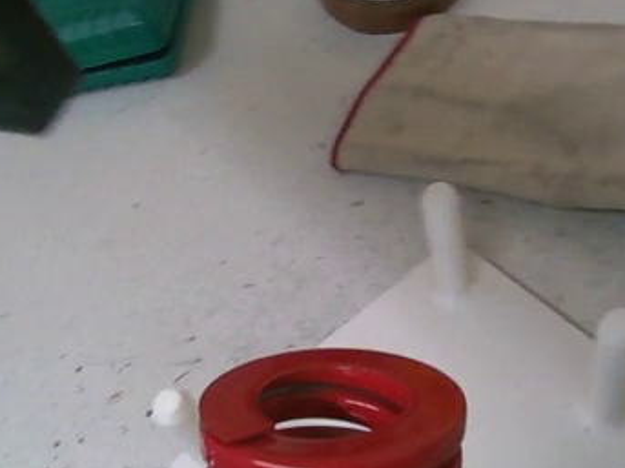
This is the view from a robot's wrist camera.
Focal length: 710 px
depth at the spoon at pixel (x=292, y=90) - not in the image
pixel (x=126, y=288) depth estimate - 0.362 meters
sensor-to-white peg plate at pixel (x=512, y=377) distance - 0.280 meters
